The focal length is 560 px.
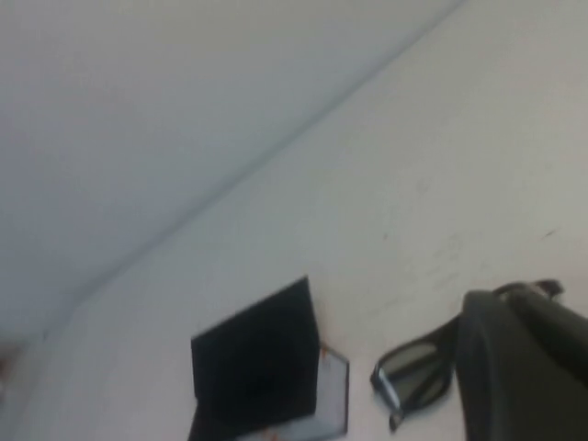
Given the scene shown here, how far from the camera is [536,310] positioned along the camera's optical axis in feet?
0.344

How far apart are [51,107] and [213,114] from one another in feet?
0.731

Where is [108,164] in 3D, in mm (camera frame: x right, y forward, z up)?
(-282, 862, 104)

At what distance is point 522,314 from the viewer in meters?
0.103

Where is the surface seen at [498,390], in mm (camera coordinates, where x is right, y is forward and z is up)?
(31, 85, -24)

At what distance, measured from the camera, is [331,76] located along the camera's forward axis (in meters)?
0.741

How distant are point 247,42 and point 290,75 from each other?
0.235ft

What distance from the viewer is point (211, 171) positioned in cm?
86.9

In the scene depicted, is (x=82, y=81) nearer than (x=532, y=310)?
No

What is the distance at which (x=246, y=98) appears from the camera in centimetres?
76.4

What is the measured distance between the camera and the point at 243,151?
83.6cm

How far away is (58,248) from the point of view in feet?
3.287

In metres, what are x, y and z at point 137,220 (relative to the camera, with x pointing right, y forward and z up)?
(-0.266, 0.960, 0.020)

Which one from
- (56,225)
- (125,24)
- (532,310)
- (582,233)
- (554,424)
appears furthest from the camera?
(56,225)

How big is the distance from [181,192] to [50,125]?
213 mm

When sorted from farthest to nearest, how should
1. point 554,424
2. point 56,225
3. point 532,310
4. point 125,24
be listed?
1. point 56,225
2. point 125,24
3. point 532,310
4. point 554,424

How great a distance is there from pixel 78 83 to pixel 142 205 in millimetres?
238

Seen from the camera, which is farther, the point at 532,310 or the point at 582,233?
the point at 582,233

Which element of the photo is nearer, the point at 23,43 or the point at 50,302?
the point at 23,43

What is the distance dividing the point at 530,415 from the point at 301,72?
701 millimetres

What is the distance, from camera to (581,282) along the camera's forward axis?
353mm

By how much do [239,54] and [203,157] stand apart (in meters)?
0.187

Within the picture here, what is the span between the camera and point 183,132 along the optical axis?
812 millimetres
